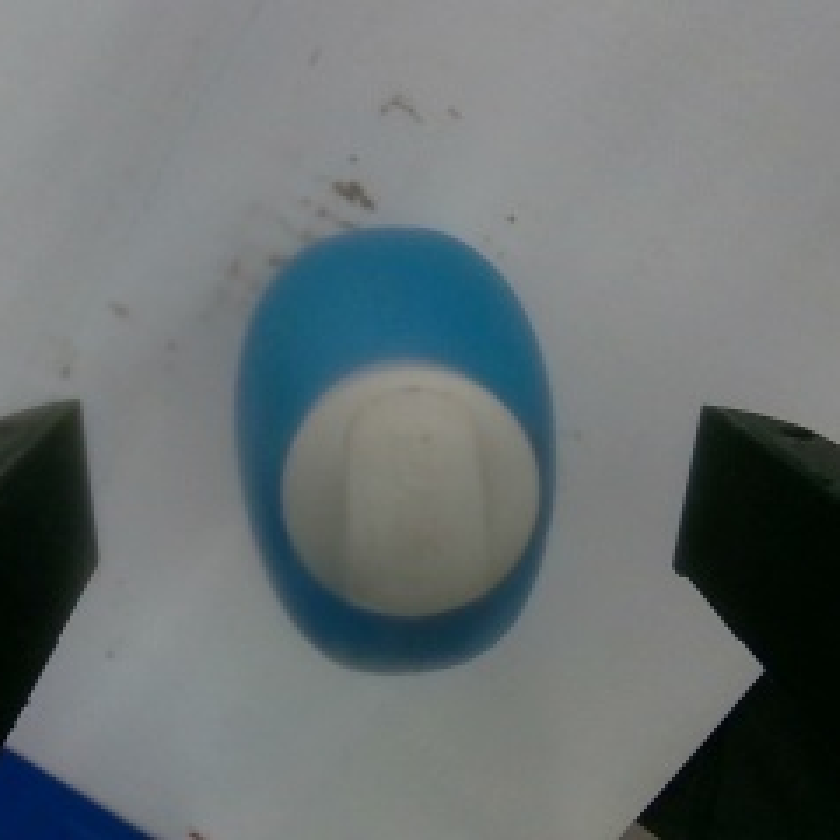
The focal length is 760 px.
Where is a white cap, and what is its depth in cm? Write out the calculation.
Pixel: (411, 463)
Edge pixels: (285, 490), (537, 490)
Span in pixels = 537 - 285 = 252 px
Real span ~ 3.2 cm
Distance from the camera = focal length * real span / span in pixels = 760 * 3.2 / 252 = 9.7 cm
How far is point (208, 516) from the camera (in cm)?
29.4
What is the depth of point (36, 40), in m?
0.263
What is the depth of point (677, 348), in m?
0.275
